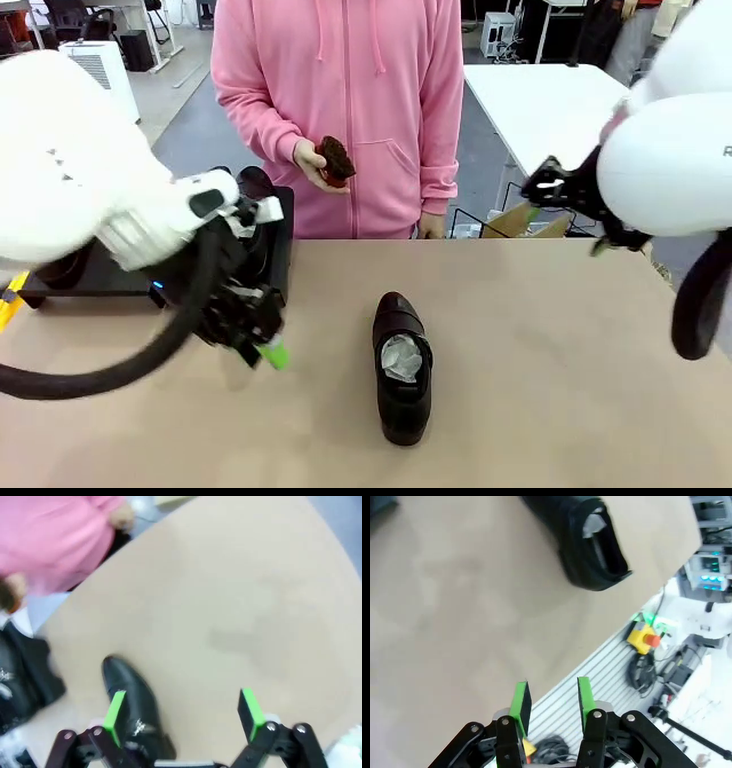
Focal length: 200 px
<question>Distance from camera: which is greater, the shoe near x=136, y=709 or the surface at x=39, y=601?</question>
<answer>The surface at x=39, y=601.</answer>
<question>Find the distance between the surface at x=157, y=508 and the shoe near x=136, y=709.</question>
<answer>119.4 cm.</answer>
<question>Farther one, the surface at x=157, y=508 or the surface at x=175, y=577?</question>
<answer>The surface at x=157, y=508.</answer>
<question>Camera distance of the surface at x=132, y=574?</question>
<answer>41.2 cm.</answer>
<question>depth from camera for the surface at x=153, y=629</question>
<answer>40.3 cm.</answer>
<question>How far does the camera sit from the surface at x=171, y=560?</question>
<answer>38.8 cm.</answer>
<question>From this vantage point, how far off is the surface at x=271, y=690?</question>
<answer>34.5 cm.</answer>
<question>Between the surface at x=132, y=574 and the surface at x=271, y=690, how far is it?</question>
<answer>36.0 cm.</answer>
